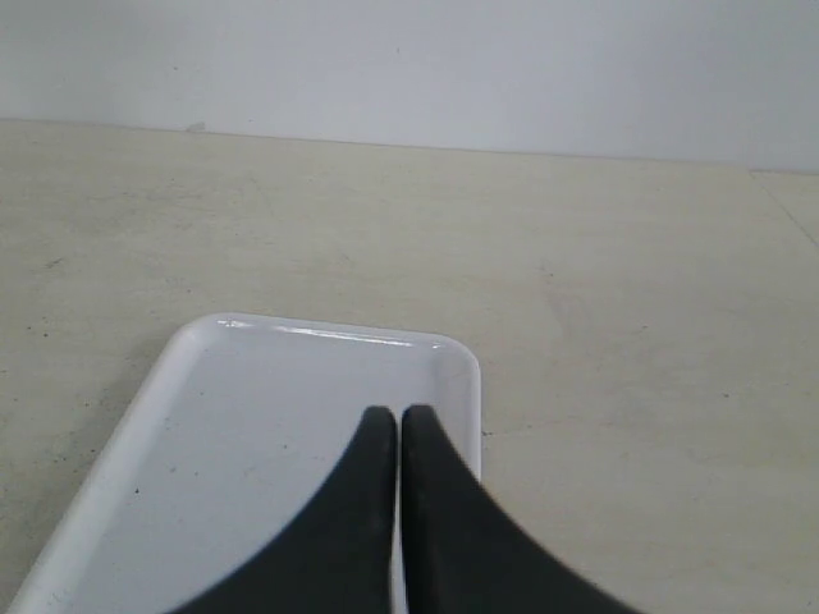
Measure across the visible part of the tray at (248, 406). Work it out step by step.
True span: about 23.3 cm
Edges: (64, 517), (458, 344)
Apparent span = sqrt((458 - 64)^2 + (517 - 344)^2) = 430 px
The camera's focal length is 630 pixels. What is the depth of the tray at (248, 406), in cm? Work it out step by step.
Distance from the camera = focal length * true span / apparent span = 630 * 23.3 / 430 = 34.1 cm
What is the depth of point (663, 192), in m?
0.616
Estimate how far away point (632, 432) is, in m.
0.368
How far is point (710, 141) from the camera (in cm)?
65.2
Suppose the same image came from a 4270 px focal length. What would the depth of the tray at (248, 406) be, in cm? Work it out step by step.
Distance from the camera = focal length * true span / apparent span = 4270 * 23.3 / 430 = 231.4 cm
